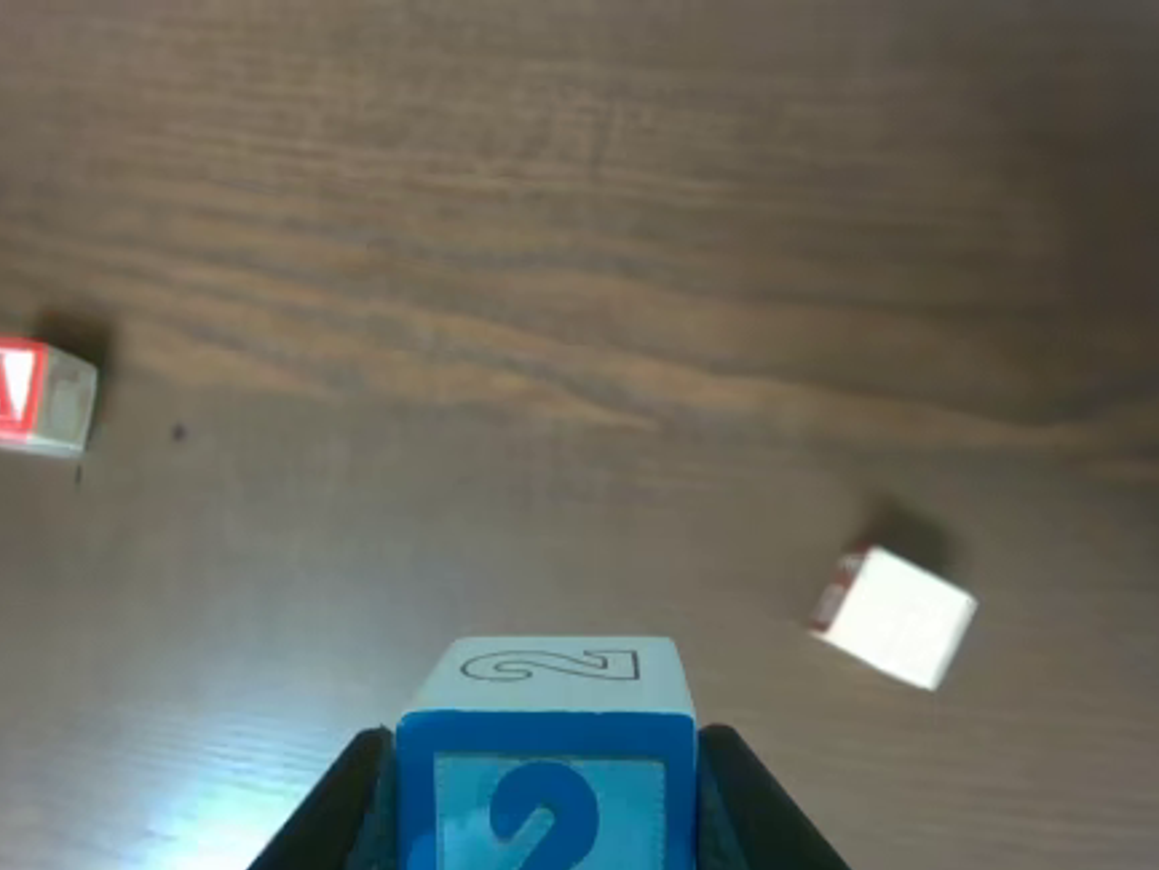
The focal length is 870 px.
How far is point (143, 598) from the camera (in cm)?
29.1
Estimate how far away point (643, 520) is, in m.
0.284
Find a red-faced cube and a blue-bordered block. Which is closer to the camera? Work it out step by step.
Red-faced cube: pixel (20, 405), depth ≈ 27.0 cm
Blue-bordered block: pixel (550, 721), depth ≈ 8.3 cm
Depths: 8.3 < 27.0
Closer: blue-bordered block
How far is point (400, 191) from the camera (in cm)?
30.3
